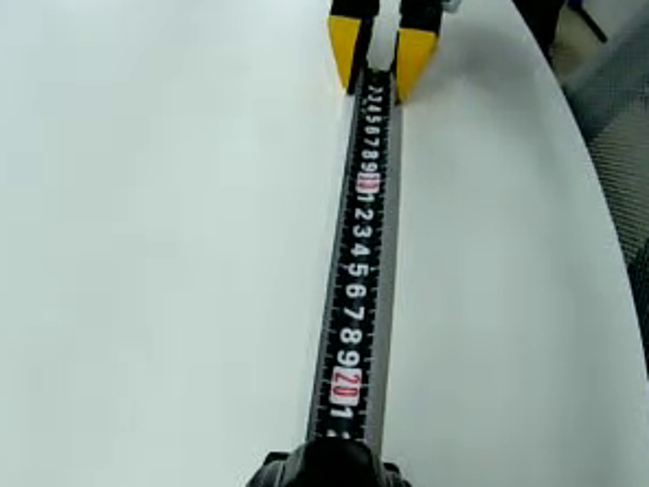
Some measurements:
The surface at (128, 336) and the surface at (220, 345) sit about 0.043 metres from each other.
The surface at (237, 213) has a depth from the camera of 0.227 metres.
The distance from the camera to the surface at (220, 345) is 0.185 metres.
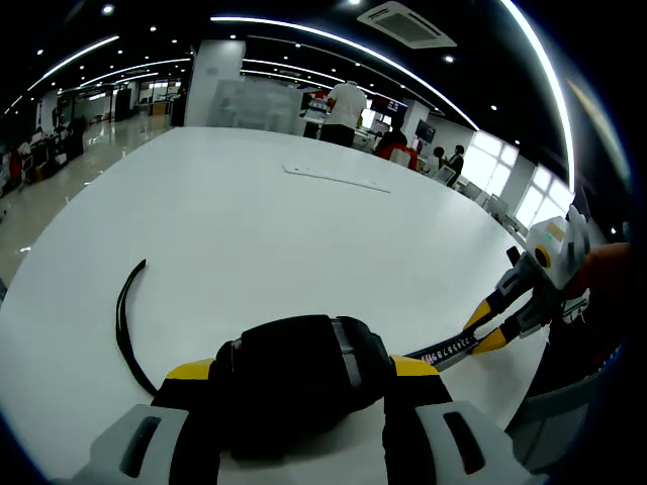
The case @ (304, 384) and the surface at (163, 216) sit about 0.271 metres from each other.
The case @ (304, 384) has a depth from the camera of 0.060 metres.
The distance from the camera to the surface at (431, 107) is 4.794 metres.
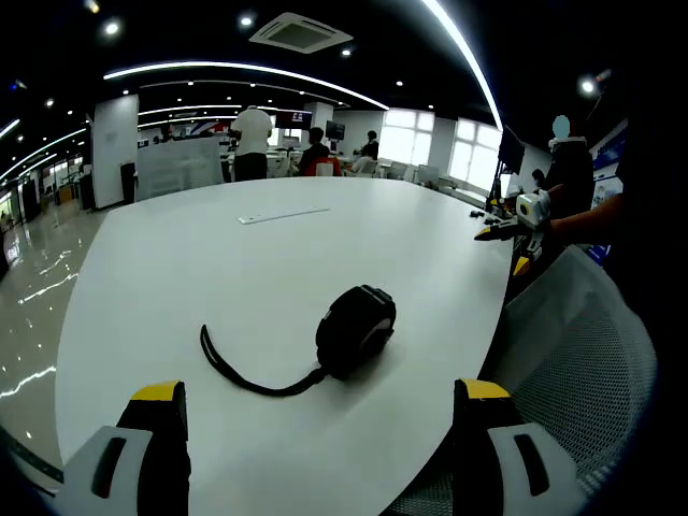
The surface at (318, 180) and the tape measure @ (357, 328) sit about 1.154 metres from each other.
The tape measure @ (357, 328) has a depth from the camera of 0.197 metres.
The distance from the camera to the surface at (320, 406) is 0.194 metres.
